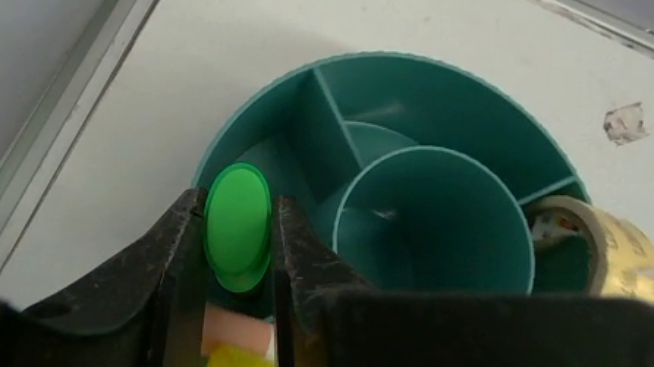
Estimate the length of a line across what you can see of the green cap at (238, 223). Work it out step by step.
Real span ≈ 3.0 cm
Endpoints: (238, 163), (238, 292)
Span in pixels = 292 − 163 = 129 px
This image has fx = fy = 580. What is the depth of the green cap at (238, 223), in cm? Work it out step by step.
Distance from the camera = focal length × real span ÷ span in pixels = 580 × 3.0 ÷ 129 = 13.5 cm
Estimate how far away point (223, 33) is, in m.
0.311
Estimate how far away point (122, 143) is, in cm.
28.6
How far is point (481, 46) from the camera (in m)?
0.331
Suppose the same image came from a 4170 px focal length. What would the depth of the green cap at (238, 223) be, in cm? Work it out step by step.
Distance from the camera = focal length × real span ÷ span in pixels = 4170 × 3.0 ÷ 129 = 97.0 cm
